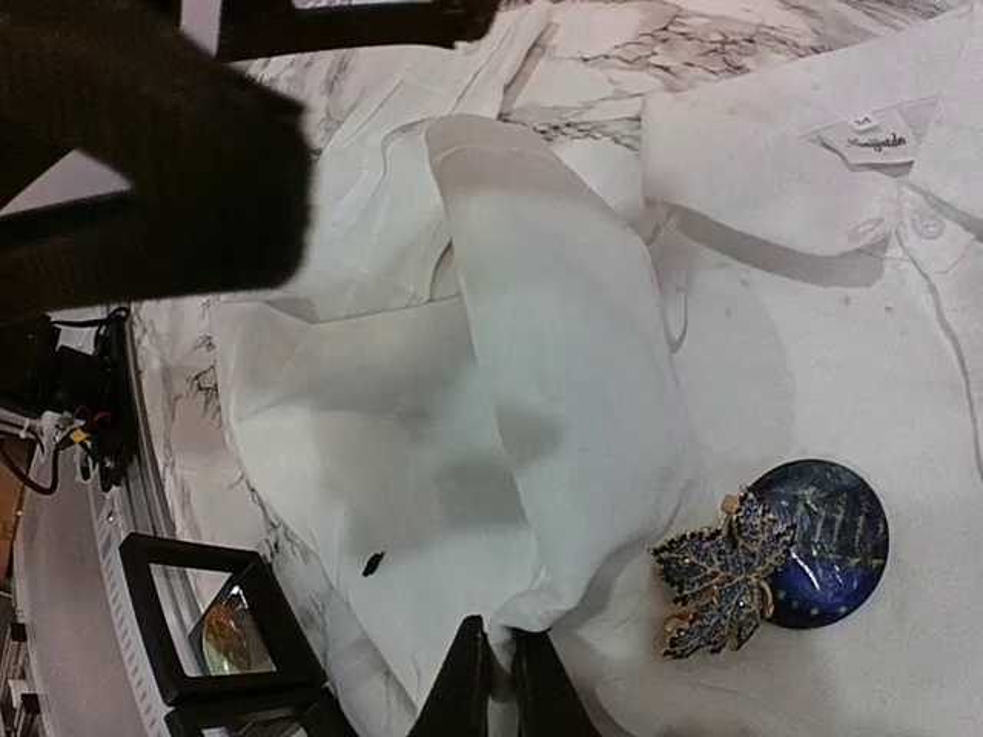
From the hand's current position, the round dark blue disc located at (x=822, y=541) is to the right.
